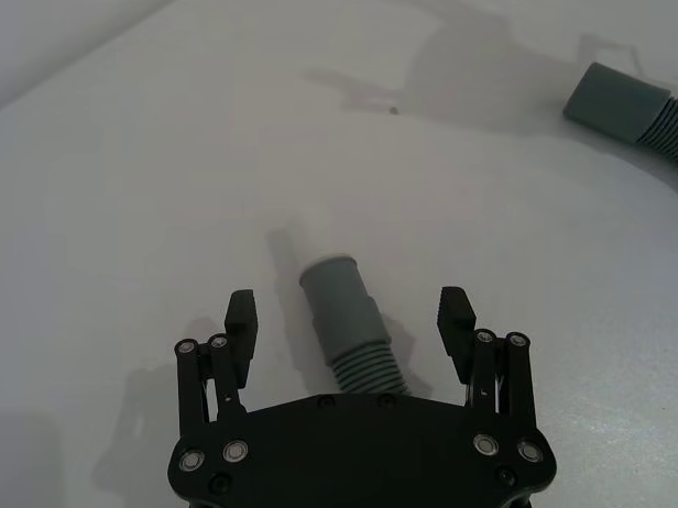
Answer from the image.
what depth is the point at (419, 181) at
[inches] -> Approximately 8.7 in.
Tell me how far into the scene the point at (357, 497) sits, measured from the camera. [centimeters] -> Roughly 8.2 cm from the viewpoint.
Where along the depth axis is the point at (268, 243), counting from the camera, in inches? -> Close to 8.1 in.
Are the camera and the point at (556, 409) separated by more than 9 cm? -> yep
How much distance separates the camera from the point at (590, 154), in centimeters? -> The depth is 22.9 cm.
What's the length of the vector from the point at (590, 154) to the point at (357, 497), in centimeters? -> Around 21.9 cm, point to point.
